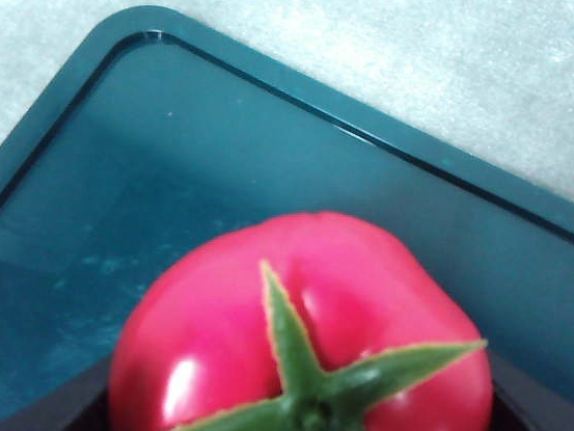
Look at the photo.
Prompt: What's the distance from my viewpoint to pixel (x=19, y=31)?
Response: Looks like 0.189 m.

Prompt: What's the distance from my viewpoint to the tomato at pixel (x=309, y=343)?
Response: Looks like 0.083 m.

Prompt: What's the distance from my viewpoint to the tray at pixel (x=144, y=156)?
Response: Looks like 0.166 m.

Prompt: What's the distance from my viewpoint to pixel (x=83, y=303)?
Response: Looks like 0.152 m.

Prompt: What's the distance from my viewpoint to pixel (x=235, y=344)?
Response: Looks like 0.082 m.

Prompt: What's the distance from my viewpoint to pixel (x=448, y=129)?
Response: Looks like 0.163 m.

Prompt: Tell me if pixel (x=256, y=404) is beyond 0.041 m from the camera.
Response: Yes.

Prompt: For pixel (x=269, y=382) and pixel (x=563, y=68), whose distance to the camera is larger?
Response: Pixel (x=563, y=68).

